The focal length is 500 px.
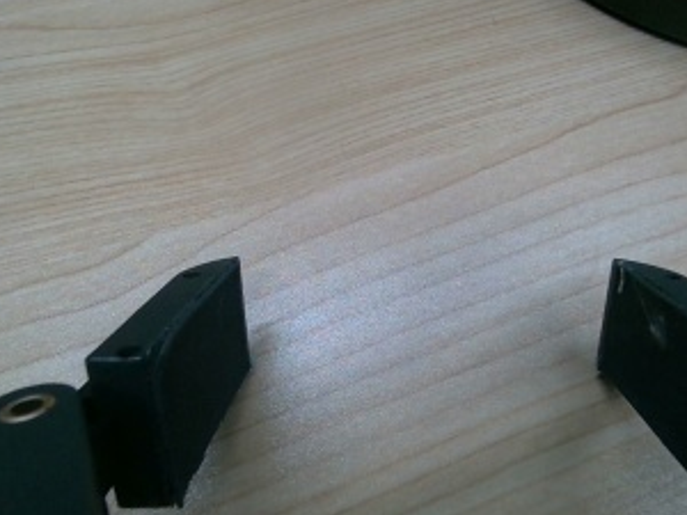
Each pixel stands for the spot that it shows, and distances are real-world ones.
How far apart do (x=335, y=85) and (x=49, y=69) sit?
8.4 cm

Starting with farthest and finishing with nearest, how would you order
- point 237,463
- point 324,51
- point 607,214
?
point 324,51, point 607,214, point 237,463

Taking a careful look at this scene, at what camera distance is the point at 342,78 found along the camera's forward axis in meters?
0.145

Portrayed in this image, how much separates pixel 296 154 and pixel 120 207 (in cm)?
4.5

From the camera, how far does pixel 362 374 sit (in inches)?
4.05

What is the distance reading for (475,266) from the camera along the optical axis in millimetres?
114

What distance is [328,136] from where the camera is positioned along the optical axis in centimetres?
13.5

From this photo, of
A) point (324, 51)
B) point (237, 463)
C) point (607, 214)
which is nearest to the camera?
point (237, 463)

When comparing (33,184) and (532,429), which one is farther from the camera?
(33,184)

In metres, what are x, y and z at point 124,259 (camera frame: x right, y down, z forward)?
(-0.051, 0.001, 0.119)

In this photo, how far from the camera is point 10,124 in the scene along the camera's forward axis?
0.141m

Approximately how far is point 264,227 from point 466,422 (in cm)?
6.4

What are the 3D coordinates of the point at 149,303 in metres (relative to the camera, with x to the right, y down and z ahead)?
(-0.029, 0.007, 0.076)

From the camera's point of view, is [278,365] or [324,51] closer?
[278,365]

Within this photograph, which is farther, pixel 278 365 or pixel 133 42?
pixel 133 42

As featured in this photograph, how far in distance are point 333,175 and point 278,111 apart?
0.027m

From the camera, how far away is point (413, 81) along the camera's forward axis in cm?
14.4

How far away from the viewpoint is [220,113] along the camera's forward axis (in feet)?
0.460

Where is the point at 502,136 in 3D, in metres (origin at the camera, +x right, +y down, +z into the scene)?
(0.043, -0.033, 0.133)

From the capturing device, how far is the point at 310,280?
114 mm

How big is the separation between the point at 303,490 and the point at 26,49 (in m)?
0.152

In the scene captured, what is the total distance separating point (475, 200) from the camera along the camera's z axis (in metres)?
0.123
